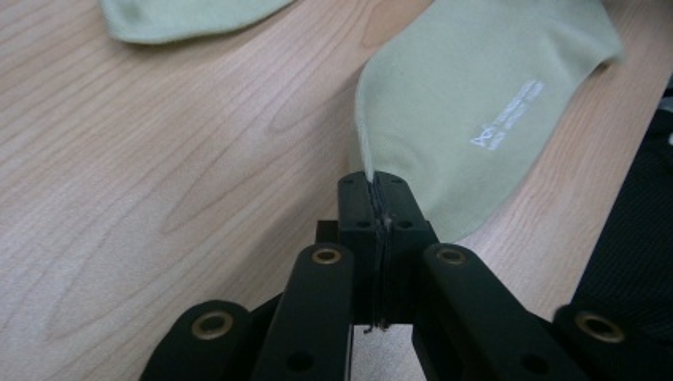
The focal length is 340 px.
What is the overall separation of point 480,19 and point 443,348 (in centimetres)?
14.0

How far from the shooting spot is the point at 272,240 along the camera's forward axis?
0.114m

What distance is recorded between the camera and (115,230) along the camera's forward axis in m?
0.106

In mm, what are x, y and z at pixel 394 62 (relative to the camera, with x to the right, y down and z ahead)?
(22, -47, 127)

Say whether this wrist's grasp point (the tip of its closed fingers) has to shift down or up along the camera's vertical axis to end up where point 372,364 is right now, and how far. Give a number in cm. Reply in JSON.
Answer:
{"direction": "down", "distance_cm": 4.7}

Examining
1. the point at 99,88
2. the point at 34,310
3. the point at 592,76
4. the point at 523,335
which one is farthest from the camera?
the point at 592,76

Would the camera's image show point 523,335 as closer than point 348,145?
Yes

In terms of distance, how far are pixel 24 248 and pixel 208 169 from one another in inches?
2.23

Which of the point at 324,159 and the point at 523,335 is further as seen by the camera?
the point at 324,159

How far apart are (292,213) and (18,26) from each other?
0.120 m

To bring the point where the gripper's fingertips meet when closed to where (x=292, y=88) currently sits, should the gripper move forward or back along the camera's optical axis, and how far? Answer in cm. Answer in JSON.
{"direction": "forward", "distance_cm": 2.4}

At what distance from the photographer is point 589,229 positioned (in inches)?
5.50

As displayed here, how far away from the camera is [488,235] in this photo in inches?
4.96

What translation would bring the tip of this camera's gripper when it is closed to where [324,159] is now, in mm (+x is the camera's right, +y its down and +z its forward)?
(-15, -18, 16)

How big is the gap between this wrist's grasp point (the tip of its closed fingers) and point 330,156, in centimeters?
2.8

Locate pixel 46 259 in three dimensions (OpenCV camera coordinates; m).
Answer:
(-0.085, 0.021, 0.101)

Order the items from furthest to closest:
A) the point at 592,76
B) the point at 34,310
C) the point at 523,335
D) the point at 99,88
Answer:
1. the point at 592,76
2. the point at 99,88
3. the point at 34,310
4. the point at 523,335

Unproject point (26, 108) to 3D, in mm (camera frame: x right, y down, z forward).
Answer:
(-103, -27, 114)

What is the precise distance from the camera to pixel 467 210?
112mm

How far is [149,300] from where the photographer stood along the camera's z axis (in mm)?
102

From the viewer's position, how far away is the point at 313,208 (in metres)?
0.121

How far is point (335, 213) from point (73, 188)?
8.5 centimetres

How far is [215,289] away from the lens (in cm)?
10.6

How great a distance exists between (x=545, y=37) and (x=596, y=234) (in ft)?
0.286

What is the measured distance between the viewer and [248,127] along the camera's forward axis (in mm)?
127

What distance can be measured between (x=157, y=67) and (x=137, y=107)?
18mm

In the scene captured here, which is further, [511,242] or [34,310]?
[511,242]
